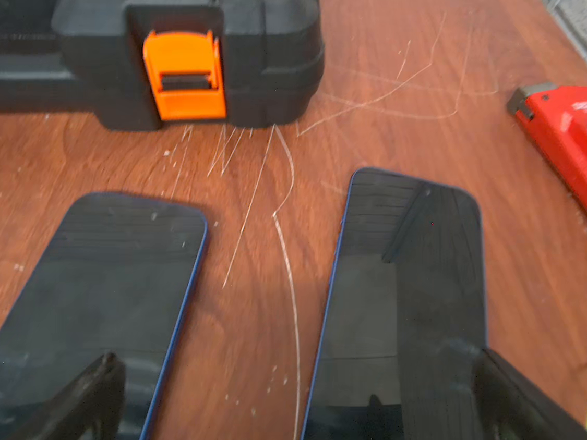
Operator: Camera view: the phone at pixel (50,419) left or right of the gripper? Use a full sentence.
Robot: Measured against the claw, the phone at pixel (50,419) lies left.
